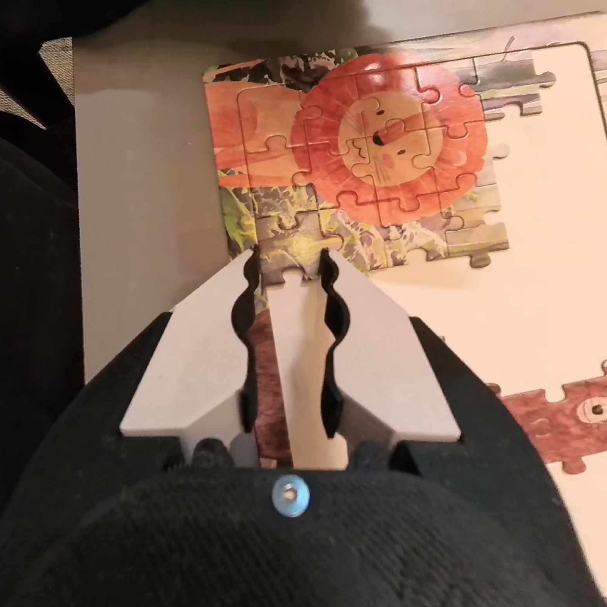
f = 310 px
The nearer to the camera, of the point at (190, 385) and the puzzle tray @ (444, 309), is the point at (190, 385).
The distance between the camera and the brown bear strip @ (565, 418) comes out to 164 millimeters.
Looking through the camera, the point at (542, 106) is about 162 millimeters away.
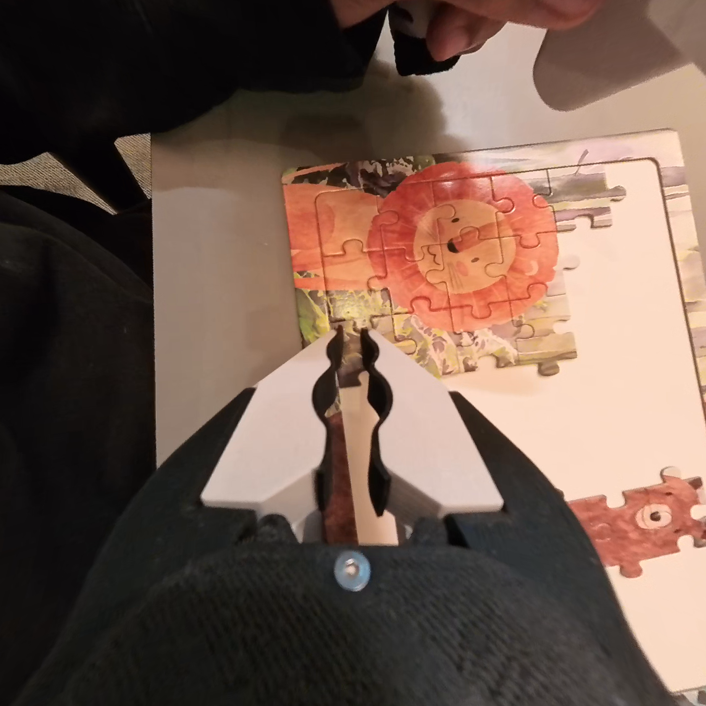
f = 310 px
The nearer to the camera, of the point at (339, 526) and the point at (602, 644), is the point at (602, 644).
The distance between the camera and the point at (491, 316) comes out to 162 millimeters.
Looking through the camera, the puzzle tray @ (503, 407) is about 158 millimeters away.
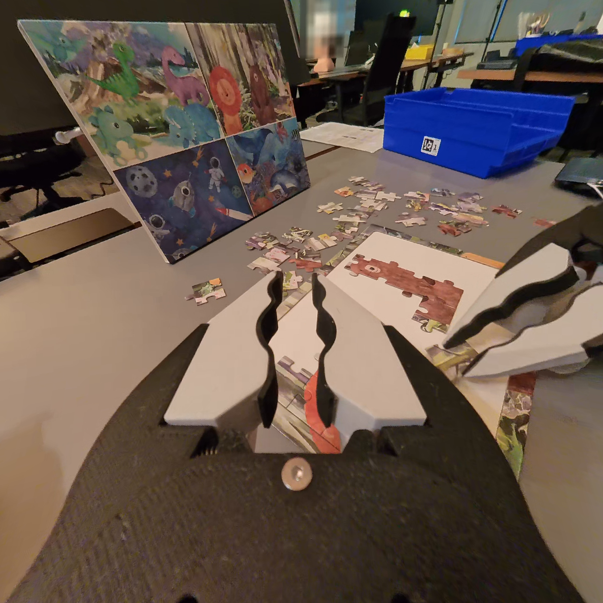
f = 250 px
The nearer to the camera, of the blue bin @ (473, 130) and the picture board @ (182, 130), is the picture board.
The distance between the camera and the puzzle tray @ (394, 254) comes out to 320 millimeters.
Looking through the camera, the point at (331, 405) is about 73 millimeters away.
